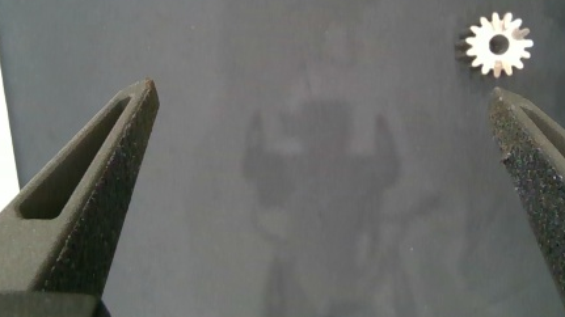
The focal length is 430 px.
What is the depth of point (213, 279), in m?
0.393
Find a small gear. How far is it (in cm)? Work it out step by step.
Location: (498, 43)
Edge pixels: (468, 45), (531, 45)
Size in pixels = 531 − 468 = 63 px
Physical size ≈ 4.8 cm
Distance = focal length × physical size ÷ size in pixels = 430 × 4.8 ÷ 63 = 32.8 cm
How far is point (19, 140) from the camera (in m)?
0.398
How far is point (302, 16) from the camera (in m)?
0.372
